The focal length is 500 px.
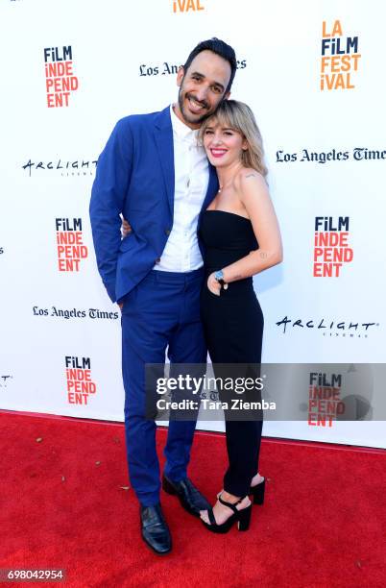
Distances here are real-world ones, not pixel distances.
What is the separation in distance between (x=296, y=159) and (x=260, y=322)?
42.4 inches

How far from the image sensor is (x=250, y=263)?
73.8 inches

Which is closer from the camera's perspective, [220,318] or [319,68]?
[220,318]

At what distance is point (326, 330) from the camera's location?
9.35ft

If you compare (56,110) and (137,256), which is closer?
(137,256)

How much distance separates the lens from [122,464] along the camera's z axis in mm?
2746

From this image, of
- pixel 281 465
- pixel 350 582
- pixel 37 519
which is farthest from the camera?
pixel 281 465

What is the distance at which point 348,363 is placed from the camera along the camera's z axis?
2.87 metres

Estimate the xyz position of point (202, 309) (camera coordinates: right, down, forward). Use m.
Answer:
(0.04, 0.07, 2.06)

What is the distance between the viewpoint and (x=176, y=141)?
2039 millimetres

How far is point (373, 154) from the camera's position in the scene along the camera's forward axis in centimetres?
256

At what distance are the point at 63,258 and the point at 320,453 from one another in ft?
6.29

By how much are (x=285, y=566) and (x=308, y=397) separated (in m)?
1.15

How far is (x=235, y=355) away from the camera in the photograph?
2.00 meters

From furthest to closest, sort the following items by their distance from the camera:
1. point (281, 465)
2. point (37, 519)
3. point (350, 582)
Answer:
point (281, 465) → point (37, 519) → point (350, 582)

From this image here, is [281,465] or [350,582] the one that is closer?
[350,582]

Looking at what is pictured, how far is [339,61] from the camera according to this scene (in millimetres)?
2486

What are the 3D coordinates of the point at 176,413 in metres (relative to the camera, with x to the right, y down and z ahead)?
(-0.08, 0.57, 2.37)

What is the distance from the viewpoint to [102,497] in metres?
2.46

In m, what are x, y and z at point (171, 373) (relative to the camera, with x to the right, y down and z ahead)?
(-0.10, 0.36, 2.30)

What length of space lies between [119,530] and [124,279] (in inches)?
44.2

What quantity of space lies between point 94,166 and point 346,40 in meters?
1.48

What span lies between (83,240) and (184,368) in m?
1.18
